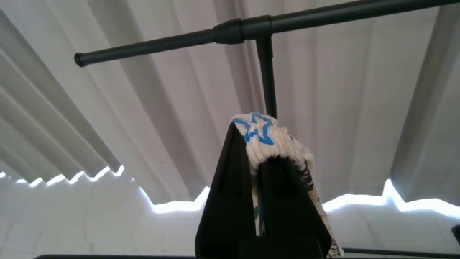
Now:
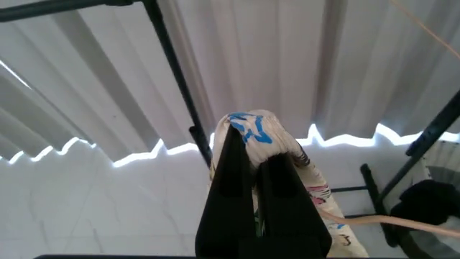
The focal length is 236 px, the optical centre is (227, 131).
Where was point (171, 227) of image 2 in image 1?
out of view
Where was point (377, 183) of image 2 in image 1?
out of view
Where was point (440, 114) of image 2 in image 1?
out of view
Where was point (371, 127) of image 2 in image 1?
out of view
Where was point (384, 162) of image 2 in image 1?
out of view
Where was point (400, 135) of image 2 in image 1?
out of view
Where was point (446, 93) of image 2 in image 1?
out of view
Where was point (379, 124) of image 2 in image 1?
out of view
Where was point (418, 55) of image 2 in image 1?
out of view
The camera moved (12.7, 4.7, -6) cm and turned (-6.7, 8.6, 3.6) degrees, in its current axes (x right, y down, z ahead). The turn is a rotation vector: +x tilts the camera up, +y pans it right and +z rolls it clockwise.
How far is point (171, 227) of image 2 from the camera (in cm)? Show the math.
In image 1: out of view, so can't triangulate
Estimated depth ≈ 126.8 cm
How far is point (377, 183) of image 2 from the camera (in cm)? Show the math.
In image 1: out of view, so can't triangulate
Estimated depth ≈ 121.2 cm
